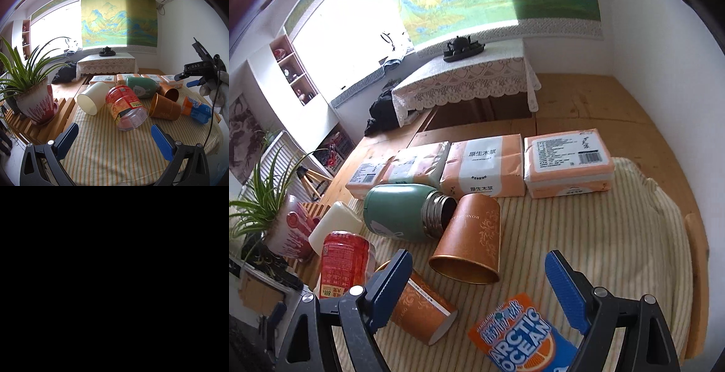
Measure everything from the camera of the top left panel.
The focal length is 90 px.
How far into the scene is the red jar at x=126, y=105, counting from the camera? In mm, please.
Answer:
180
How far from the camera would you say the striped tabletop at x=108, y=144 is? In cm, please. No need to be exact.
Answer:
18
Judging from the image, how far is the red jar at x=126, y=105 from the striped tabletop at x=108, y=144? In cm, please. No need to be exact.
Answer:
10
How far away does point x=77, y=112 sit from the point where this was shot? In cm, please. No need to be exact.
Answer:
27
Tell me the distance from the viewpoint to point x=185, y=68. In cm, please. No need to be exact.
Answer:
16
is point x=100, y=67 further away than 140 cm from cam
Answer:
nope
